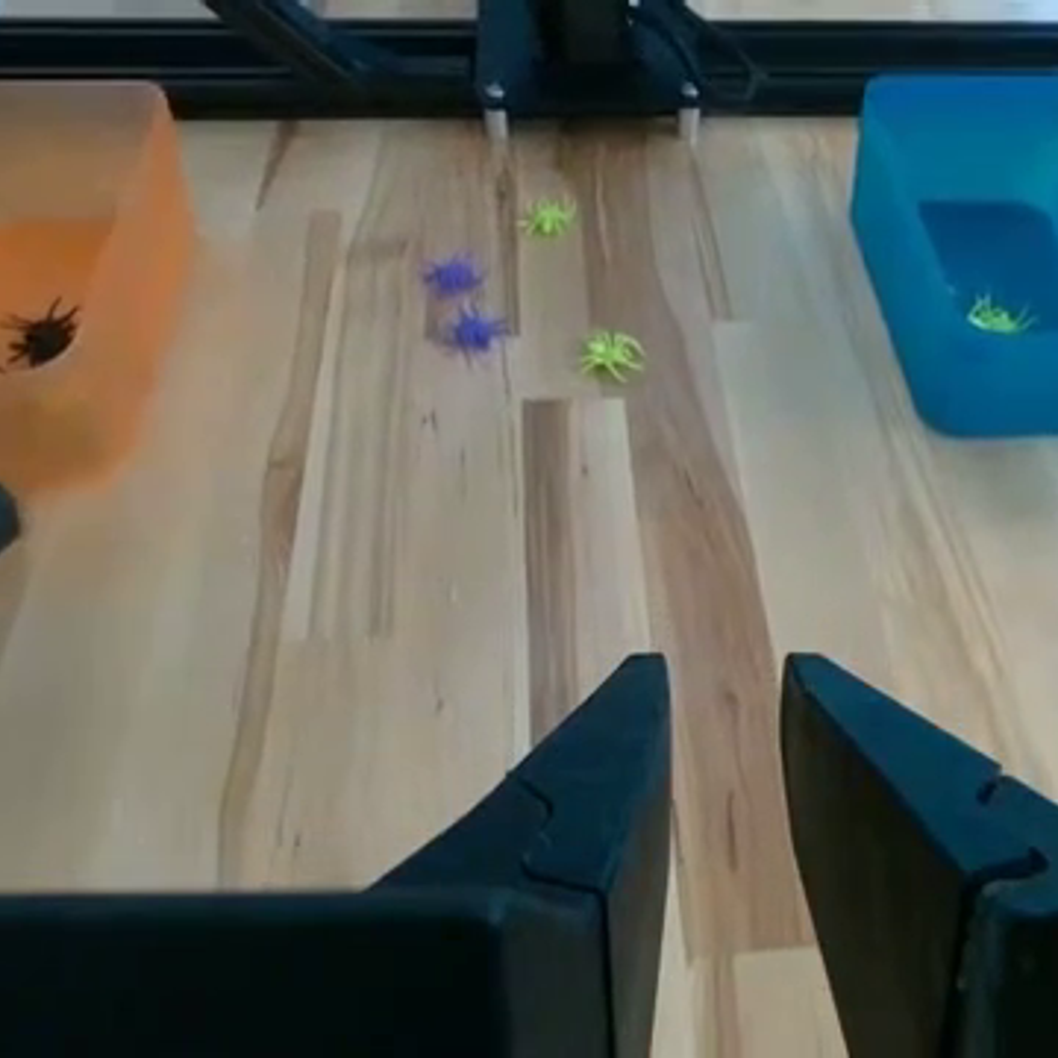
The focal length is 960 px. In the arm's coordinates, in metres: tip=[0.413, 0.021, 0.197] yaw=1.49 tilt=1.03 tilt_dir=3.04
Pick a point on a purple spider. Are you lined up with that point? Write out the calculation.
Purple spider: pixel (448, 274)
Where the gripper would land, going straight down: (659, 1043)
Offset right in the image ~ -0.101 m
Offset up in the image ~ 0.328 m
Image right, in the arm's axes = (cos(yaw), sin(yaw)) = (cos(1.49), sin(1.49)) = (0.081, 0.997)
Image up, in the arm's axes = (-sin(yaw), cos(yaw)) = (-0.997, 0.081)
Move = offset right * image right + offset up * image up = -0.101 * (0.081, 0.997) + 0.328 * (-0.997, 0.081) = (-0.335, -0.074) m
Goal = tip + move = (0.413, 0.021) + (-0.335, -0.074) = (0.078, -0.053) m
Length of the move = sqrt((-0.335)**2 + (-0.074)**2) = 0.343 m
Lined up (within 0.02 m)? 0.343 >= 0.02, so no
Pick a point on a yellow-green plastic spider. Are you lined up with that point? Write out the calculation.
Yellow-green plastic spider: pixel (612, 351)
Where the gripper would land, going straight down: (659, 1043)
Offset right in the image ~ -0.020 m
Offset up in the image ~ 0.279 m
Image right, in the arm's axes = (cos(yaw), sin(yaw)) = (cos(1.49), sin(1.49)) = (0.081, 0.997)
Image up, in the arm's axes = (-sin(yaw), cos(yaw)) = (-0.997, 0.081)
Move = offset right * image right + offset up * image up = -0.020 * (0.081, 0.997) + 0.279 * (-0.997, 0.081) = (-0.280, 0.003) m
Goal = tip + move = (0.413, 0.021) + (-0.280, 0.003) = (0.133, 0.024) m
Length of the move = sqrt((-0.280)**2 + 0.003**2) = 0.280 m
Lined up (within 0.02 m)? 0.280 >= 0.02, so no
